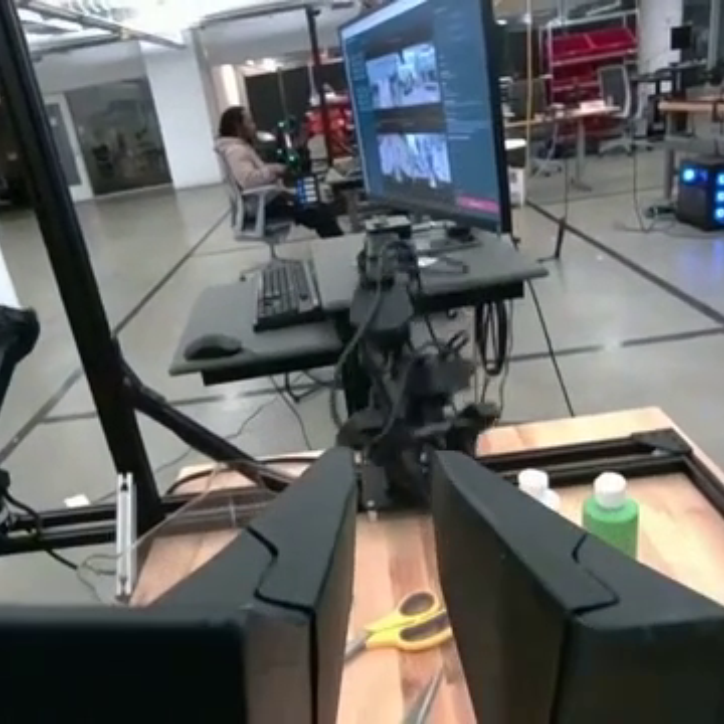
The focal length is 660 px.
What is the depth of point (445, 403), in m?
0.713
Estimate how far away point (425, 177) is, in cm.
137.0
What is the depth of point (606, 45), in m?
5.999
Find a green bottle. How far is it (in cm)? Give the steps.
Location: (608, 505)
Opposite edges: (584, 514), (638, 514)
Size in pixels = 638 - 584 = 54 px
Real size ≈ 4.8 cm
Depth = focal length × real size / size in pixels = 660 × 4.8 / 54 = 58.7 cm
